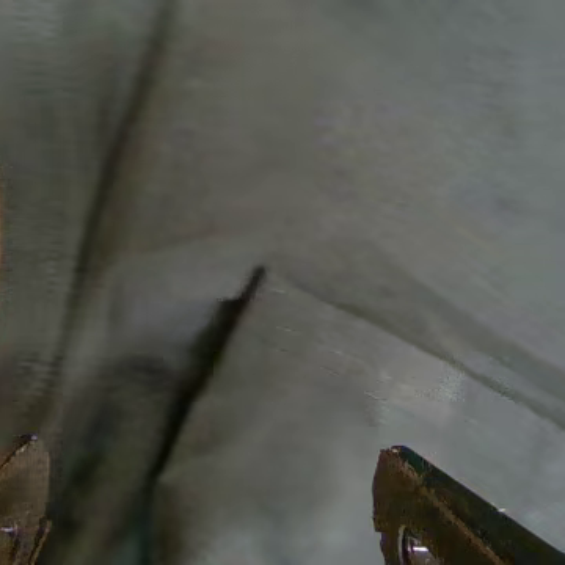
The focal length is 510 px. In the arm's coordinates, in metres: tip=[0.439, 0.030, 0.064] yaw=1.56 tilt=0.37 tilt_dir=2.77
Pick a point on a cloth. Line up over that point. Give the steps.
Cloth: pixel (418, 237)
Where the gripper would land: (182, 363)
Error right in the image ≈ 0.079 m
Error up in the image ≈ 0.041 m
Image right, in the arm's axes = (cos(yaw), sin(yaw)) = (cos(1.56), sin(1.56)) = (0.011, 1.000)
Image up, in the arm's axes = (-sin(yaw), cos(yaw)) = (-1.000, 0.011)
Move = error right × image right + error up × image up = 0.079 × (0.011, 1.000) + 0.041 × (-1.000, 0.011) = (-0.040, 0.079) m
Goal = tip + move = (0.439, 0.030) + (-0.040, 0.079) = (0.399, 0.109) m
Distance to move = √((-0.040)² + 0.079²) = 0.089 m
Already lined up (within 0.02 m)? 0.089 ≥ 0.02, so no
